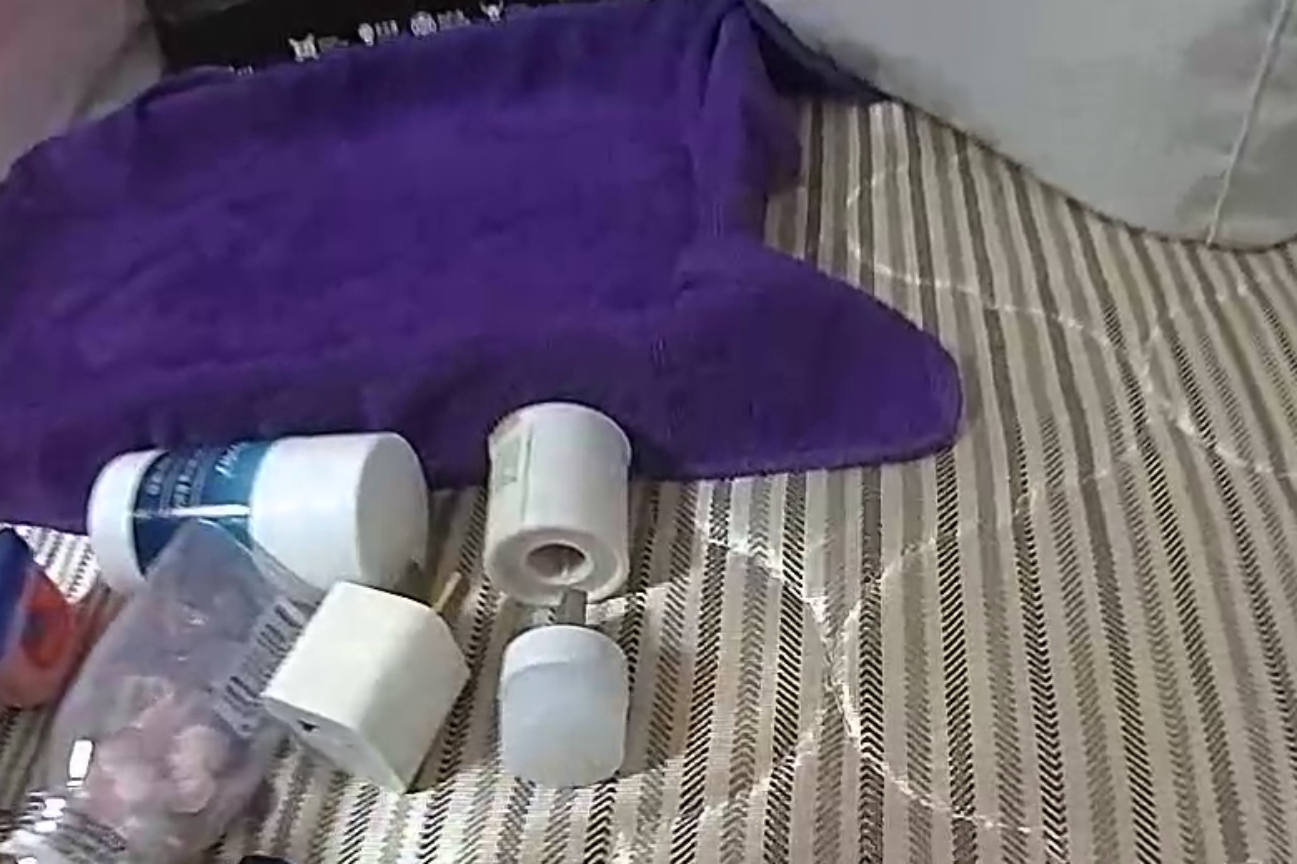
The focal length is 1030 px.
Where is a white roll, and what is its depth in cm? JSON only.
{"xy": [560, 461], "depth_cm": 19.7}
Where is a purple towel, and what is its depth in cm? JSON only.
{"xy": [420, 237], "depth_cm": 30.0}
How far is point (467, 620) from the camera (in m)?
0.21
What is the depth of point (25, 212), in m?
0.34
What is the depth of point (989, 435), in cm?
22.6
